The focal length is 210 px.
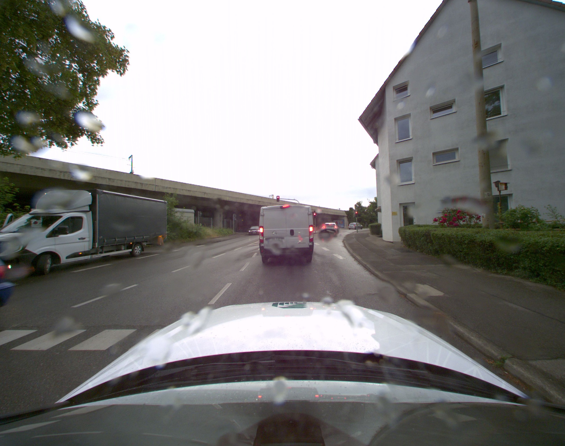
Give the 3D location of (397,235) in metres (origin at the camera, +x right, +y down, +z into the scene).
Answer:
(6.88, 0.81, 13.16)

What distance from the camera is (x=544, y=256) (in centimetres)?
410

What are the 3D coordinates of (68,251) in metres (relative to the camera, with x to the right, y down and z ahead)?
(-8.32, 1.13, 8.08)

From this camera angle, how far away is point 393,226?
1329 cm

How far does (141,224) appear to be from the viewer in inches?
461

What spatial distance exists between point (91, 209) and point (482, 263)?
1409 cm

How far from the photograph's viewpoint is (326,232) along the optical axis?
24.6 metres

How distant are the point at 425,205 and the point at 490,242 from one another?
777cm

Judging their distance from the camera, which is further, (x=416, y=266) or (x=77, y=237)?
(x=77, y=237)

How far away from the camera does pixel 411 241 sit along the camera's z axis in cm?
1015

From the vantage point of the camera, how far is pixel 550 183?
31.2 feet

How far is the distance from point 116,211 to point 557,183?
20.3 meters

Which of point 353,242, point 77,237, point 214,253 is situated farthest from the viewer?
point 353,242

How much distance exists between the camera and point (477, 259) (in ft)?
19.1

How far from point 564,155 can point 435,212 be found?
204 inches

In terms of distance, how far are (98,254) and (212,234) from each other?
15139 mm

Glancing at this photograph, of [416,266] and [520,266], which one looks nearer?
[520,266]

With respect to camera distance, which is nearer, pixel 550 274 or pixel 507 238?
pixel 550 274

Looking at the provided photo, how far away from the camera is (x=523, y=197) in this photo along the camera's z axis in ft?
32.8

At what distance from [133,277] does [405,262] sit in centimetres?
870

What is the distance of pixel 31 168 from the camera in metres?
19.7

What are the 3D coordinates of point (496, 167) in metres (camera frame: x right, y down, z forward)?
(10.65, -2.70, 10.71)

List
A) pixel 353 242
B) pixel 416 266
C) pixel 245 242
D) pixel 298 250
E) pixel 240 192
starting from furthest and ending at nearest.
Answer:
1. pixel 240 192
2. pixel 245 242
3. pixel 353 242
4. pixel 298 250
5. pixel 416 266
